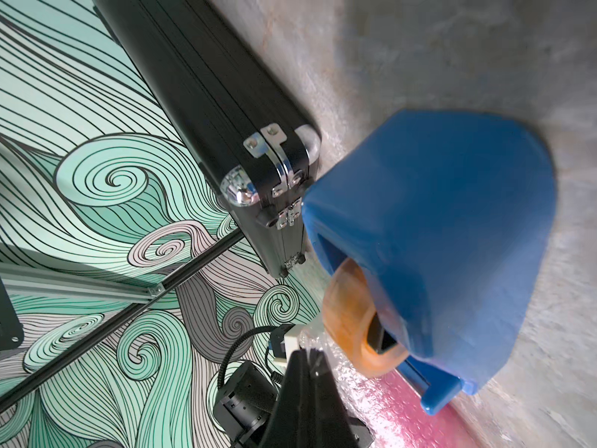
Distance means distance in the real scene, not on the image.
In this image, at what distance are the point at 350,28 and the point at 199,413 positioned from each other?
838 millimetres

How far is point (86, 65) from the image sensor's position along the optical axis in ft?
0.877

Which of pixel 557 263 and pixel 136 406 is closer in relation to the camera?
pixel 557 263

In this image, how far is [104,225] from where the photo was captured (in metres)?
0.446

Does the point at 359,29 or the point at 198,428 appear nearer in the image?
the point at 359,29

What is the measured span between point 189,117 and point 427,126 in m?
0.126

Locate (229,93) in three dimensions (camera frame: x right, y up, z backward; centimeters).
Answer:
(-3.9, 7.0, -14.4)

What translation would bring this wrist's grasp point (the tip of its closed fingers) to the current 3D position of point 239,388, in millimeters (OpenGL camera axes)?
(-80, -153, -240)

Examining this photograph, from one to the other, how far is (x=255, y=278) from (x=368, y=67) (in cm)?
74.9

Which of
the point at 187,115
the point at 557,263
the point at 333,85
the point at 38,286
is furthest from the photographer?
the point at 38,286

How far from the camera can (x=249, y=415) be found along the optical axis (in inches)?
12.86

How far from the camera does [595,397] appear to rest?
3.36 inches

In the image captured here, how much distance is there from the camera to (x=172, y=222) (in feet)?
1.856

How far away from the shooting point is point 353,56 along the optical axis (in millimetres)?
93

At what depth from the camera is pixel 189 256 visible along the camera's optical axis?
73.1 cm

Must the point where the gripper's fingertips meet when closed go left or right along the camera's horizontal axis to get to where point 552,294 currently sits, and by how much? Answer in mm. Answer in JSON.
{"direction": "right", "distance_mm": 78}

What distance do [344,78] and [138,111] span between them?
13.25 inches

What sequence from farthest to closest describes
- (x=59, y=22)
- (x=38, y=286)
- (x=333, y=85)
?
(x=38, y=286) → (x=59, y=22) → (x=333, y=85)

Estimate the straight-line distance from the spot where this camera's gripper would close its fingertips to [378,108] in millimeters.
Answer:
96

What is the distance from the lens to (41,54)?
242mm

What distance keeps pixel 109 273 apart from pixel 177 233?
0.505 feet

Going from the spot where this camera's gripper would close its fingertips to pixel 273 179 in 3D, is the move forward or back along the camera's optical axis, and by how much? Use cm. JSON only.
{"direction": "forward", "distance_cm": 4.0}

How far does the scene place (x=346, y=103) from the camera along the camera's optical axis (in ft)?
0.362

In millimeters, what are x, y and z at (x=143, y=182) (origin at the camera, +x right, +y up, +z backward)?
(-260, 66, -427)

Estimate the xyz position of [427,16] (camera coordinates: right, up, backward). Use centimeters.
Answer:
(3.4, 5.1, -6.5)

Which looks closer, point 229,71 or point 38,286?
point 229,71

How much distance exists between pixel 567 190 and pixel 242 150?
12.4 cm
